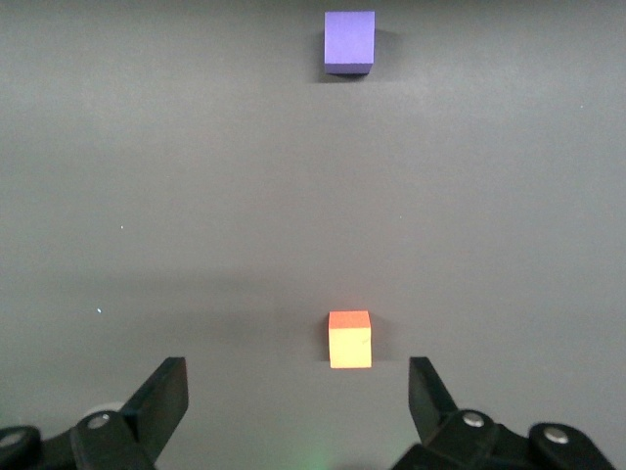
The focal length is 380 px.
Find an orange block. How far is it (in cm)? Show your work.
Location: (349, 339)
Edges: (350, 310), (350, 368)
Apparent size = 368 - 310 = 58 px
True size: about 8.5 cm
Depth = focal length * true size / apparent size = 380 * 8.5 / 58 = 55.7 cm
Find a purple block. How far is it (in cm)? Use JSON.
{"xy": [349, 41], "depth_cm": 46.4}
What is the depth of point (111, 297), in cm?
61.6
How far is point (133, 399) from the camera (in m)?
0.120
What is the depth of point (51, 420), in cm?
66.9
